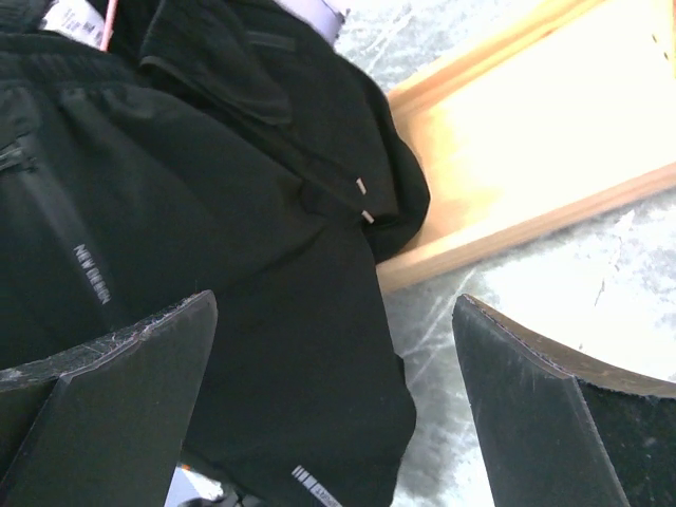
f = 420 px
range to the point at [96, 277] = 8.5 inches.
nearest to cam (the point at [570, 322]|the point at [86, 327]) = The point at [86, 327].
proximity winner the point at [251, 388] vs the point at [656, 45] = The point at [251, 388].
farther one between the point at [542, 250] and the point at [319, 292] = The point at [542, 250].
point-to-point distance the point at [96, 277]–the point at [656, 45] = 19.8 inches.
